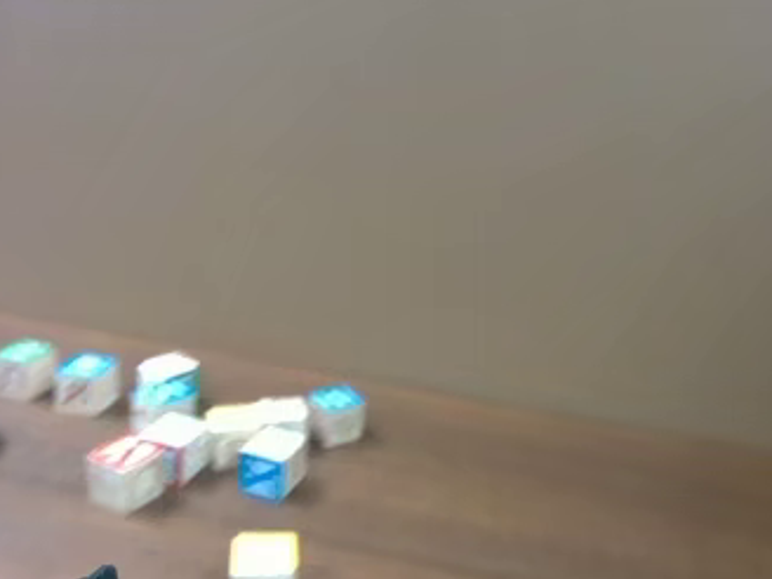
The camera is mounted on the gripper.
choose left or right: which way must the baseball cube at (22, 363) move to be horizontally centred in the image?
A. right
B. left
A. right
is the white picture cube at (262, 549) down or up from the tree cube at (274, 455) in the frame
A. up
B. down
B. down
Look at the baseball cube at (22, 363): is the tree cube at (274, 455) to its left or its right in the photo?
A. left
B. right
B. right
